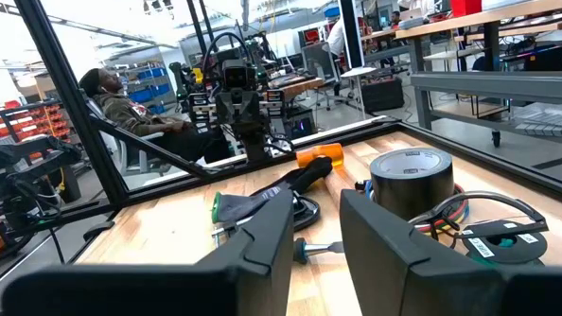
- Where along the depth axis is the point at (514, 182), counting from the camera, in inches?
- 17.1in
- Which is further off, the point at (294, 276) or the point at (356, 185)?
- the point at (356, 185)
- how much behind the point at (517, 182) is the point at (511, 16)
(Unit: inches)
- 31.3in
- I want to know how far the point at (155, 65) is from the camera. (Unit: inches)
- 196.0in
- Quick one: depth of the point at (174, 128), in inches?
- 103.3in
- What's the spatial distance between the point at (517, 182) and the point at (155, 65), in inches?
- 210.9in
